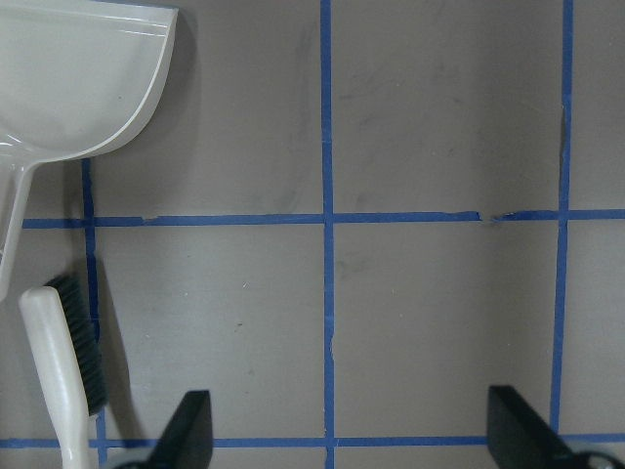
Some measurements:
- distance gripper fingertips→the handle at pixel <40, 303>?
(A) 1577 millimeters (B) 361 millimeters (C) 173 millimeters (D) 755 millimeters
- B
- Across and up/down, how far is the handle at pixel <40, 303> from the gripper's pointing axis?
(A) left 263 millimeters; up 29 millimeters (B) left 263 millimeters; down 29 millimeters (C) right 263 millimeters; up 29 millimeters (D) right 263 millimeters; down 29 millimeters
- B
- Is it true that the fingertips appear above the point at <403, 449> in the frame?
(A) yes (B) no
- A
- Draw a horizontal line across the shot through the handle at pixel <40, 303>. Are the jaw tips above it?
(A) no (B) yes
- A
